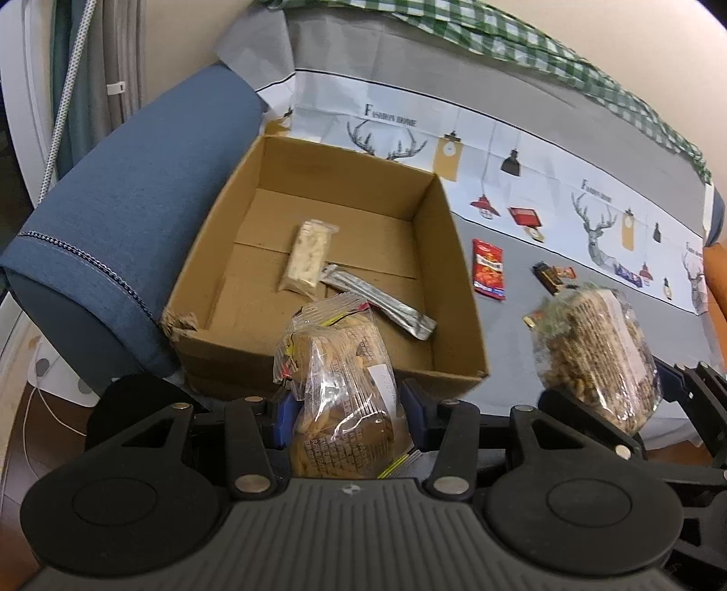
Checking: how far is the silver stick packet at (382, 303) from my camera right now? Roughly 40.9 centimetres.
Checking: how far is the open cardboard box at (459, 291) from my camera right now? Roughly 36.2 centimetres.
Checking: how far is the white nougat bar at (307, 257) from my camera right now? Roughly 41.3 centimetres.
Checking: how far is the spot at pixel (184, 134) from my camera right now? Roughly 36.2 centimetres.
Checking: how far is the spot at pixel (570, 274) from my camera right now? Roughly 64.2 centimetres.
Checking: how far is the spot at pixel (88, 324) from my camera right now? Roughly 22.1 centimetres.
